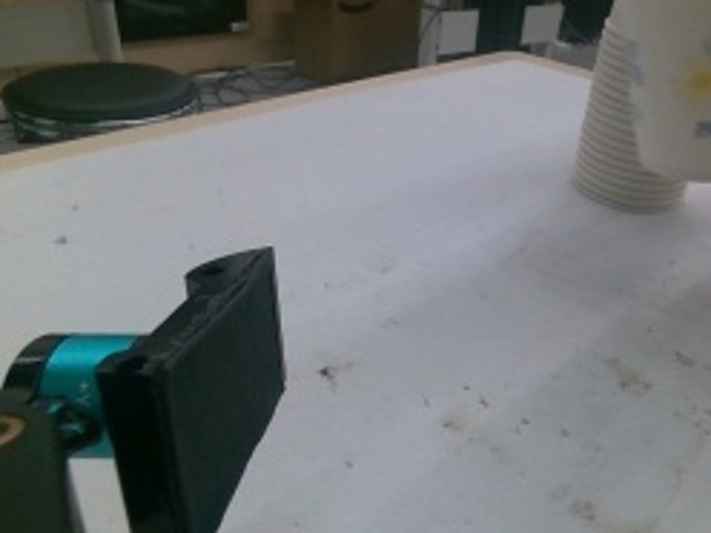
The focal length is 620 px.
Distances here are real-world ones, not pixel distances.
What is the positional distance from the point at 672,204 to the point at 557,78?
309 millimetres

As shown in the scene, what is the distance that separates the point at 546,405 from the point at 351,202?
0.18 m

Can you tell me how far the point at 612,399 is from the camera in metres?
0.22

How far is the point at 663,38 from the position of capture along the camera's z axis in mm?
191

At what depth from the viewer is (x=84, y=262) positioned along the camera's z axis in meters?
0.30

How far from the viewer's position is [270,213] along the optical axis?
0.34 m

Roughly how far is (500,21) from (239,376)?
1.65 m

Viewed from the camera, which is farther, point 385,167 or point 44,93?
point 44,93

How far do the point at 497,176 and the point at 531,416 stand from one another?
0.709ft

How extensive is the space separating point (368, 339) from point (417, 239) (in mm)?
88

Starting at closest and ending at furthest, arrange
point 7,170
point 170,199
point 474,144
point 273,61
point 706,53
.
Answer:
point 706,53, point 170,199, point 7,170, point 474,144, point 273,61

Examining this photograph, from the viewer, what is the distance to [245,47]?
2915mm

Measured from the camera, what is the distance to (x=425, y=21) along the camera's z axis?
236.5cm

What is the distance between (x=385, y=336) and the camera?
25.4 centimetres

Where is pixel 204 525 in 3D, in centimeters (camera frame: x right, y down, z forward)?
(-1.8, 3.1, 7.8)

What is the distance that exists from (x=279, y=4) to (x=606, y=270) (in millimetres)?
2883

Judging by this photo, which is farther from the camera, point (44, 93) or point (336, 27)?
point (336, 27)

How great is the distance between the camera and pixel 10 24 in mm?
1733

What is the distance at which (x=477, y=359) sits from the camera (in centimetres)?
24.2

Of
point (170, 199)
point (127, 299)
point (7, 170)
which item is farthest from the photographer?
point (7, 170)

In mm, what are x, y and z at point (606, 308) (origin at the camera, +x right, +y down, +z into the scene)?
(115, 19, 272)

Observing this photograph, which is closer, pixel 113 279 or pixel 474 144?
pixel 113 279

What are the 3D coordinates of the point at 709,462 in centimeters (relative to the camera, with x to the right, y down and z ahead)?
(12.1, 6.7, 19.5)
